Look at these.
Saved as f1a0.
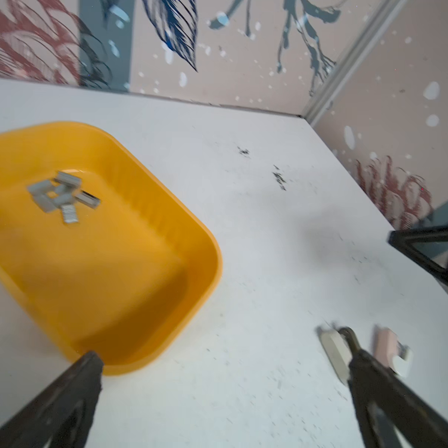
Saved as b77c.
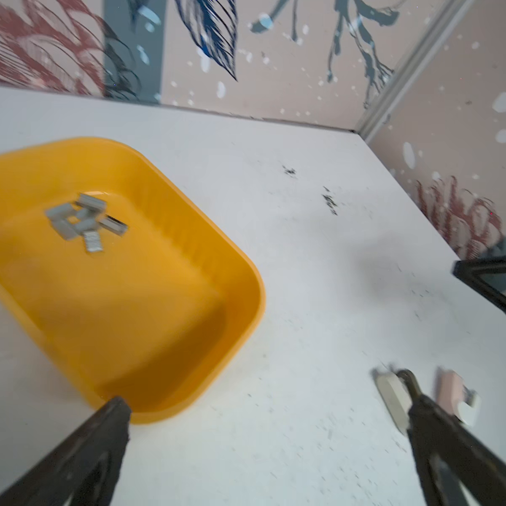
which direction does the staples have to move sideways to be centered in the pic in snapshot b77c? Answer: right
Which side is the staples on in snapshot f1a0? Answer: left
